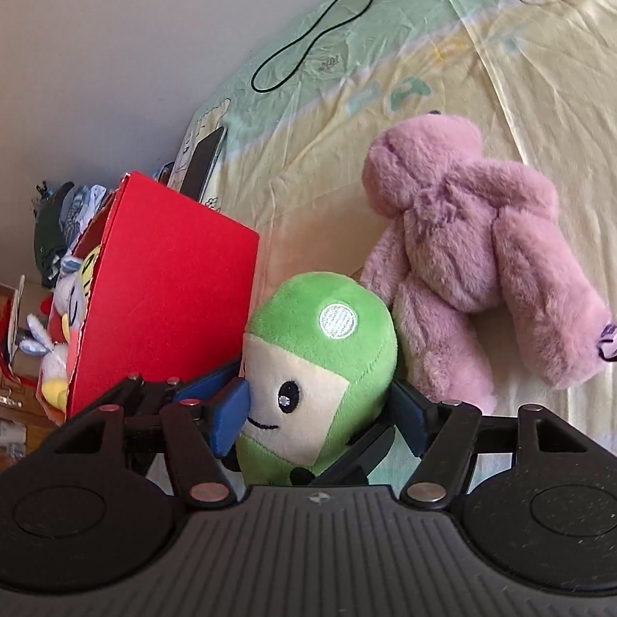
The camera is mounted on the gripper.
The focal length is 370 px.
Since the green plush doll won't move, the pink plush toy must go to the left in the image to meet it.
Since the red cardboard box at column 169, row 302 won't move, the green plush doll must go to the left in the image to meet it.
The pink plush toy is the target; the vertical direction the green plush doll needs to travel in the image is up.
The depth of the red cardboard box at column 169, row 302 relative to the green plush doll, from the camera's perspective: farther.
